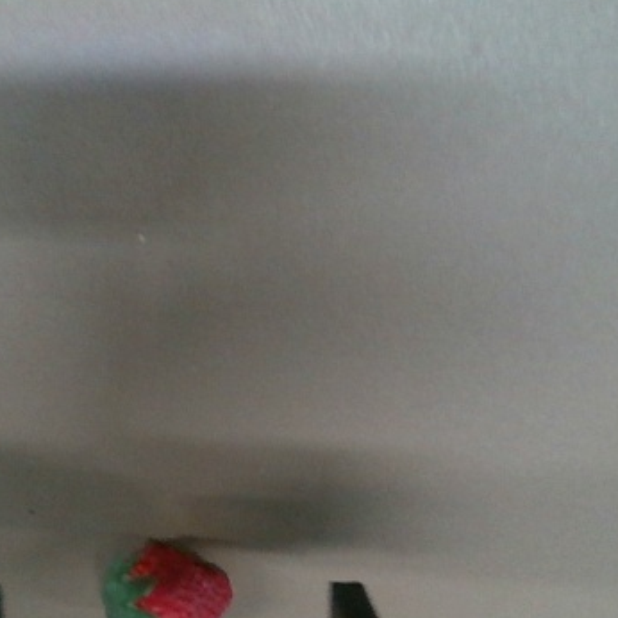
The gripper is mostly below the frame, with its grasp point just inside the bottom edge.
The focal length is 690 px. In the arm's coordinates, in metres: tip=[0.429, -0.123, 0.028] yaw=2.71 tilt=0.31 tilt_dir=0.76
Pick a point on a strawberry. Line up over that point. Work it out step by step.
Strawberry: pixel (163, 595)
Spot straight below the gripper: (188, 527)
Offset right in the picture ≈ -0.004 m
Offset up in the picture ≈ -0.010 m
Picture right, in the arm's axes = (cos(yaw), sin(yaw)) = (cos(2.71), sin(2.71)) = (-0.908, 0.418)
Picture up, in the arm's axes = (-sin(yaw), cos(yaw)) = (-0.418, -0.908)
Move = offset right * picture right + offset up * picture up = -0.004 * (-0.908, 0.418) + (-0.010) * (-0.418, -0.908) = (0.008, 0.007) m
Goal = tip + move = (0.429, -0.123) + (0.008, 0.007) = (0.437, -0.116) m
Distance to move = sqrt(0.008^2 + 0.007^2) = 0.011 m
Lined up already (within 0.02 m)? 0.011 < 0.02, so yes
